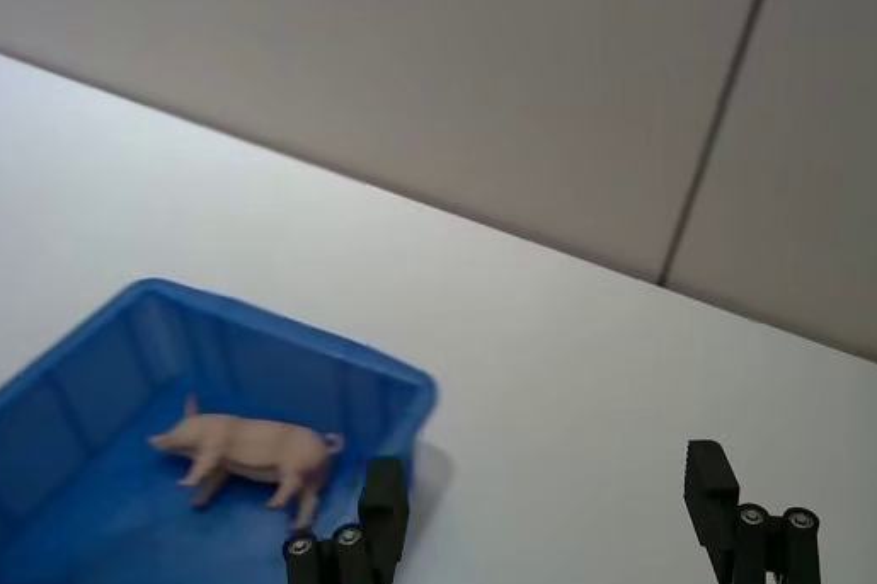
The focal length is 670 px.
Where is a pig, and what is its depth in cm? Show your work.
Position in the image: (288, 457)
Edge pixels: (150, 439), (323, 486)
Apparent size = sqrt((323 - 150)**2 + (486 - 439)**2) = 179 px
True size ~ 9.4 cm
Distance = focal length * true size / apparent size = 670 * 9.4 / 179 = 35.2 cm
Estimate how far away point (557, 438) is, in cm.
40.7
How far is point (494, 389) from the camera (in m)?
0.429
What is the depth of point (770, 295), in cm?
49.9
